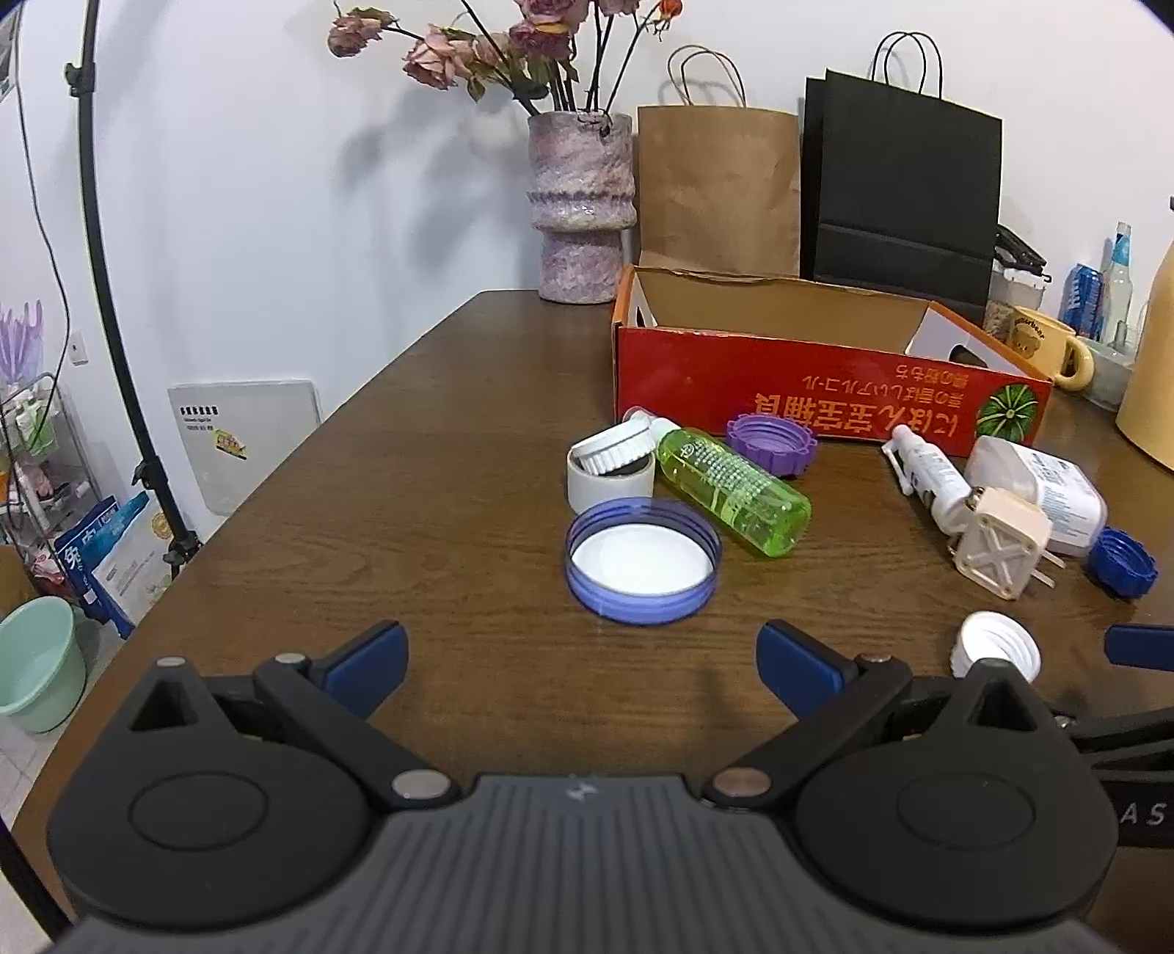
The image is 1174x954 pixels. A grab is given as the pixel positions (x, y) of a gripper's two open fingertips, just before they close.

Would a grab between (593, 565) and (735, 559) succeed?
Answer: No

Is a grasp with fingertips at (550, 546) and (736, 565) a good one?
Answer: Yes

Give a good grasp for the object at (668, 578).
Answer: [[558, 531], [736, 578]]

